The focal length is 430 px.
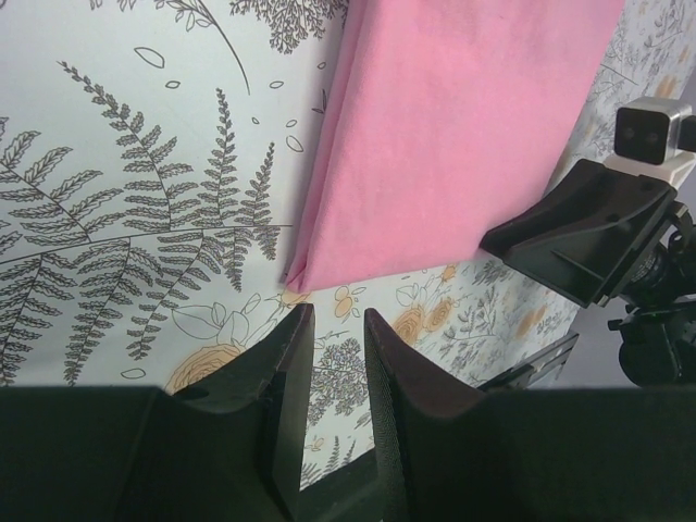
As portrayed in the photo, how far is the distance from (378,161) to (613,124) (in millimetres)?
361

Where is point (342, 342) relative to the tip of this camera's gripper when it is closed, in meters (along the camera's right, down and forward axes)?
(0.003, 0.026, 0.094)

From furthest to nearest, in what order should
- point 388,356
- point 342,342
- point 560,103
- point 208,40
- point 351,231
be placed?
point 560,103 → point 342,342 → point 351,231 → point 208,40 → point 388,356

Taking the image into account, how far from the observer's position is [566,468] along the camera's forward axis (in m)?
0.030

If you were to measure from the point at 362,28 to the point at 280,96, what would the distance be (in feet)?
0.120

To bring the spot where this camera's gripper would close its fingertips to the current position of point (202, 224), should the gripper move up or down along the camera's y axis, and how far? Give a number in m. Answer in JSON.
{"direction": "up", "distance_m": 0.032}

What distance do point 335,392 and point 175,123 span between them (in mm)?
184

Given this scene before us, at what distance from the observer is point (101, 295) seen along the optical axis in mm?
137

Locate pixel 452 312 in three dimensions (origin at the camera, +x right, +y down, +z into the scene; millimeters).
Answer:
(89, 37, 334)

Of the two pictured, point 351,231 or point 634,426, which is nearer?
point 634,426

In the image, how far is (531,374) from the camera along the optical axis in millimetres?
587

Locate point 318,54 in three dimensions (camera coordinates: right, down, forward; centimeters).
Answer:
(-0.8, -7.7, 15.6)

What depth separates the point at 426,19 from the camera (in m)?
0.163

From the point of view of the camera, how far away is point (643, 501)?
0.028m

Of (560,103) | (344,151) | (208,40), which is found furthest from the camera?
(560,103)

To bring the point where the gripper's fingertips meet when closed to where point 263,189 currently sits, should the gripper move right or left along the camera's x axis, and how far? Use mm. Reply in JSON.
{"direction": "left", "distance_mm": 28}

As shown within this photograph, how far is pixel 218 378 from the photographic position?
83mm

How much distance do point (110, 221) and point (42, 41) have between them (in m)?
0.049

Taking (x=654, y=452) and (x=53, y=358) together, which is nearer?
(x=654, y=452)

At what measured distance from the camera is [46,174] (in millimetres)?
113

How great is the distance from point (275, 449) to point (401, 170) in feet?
0.505

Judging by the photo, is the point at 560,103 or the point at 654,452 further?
the point at 560,103

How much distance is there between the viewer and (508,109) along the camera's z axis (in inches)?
9.51

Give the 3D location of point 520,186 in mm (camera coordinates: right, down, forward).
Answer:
(126, -55, 296)

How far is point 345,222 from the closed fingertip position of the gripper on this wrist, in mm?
48

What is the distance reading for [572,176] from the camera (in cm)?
33.3

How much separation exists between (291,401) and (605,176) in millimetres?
332
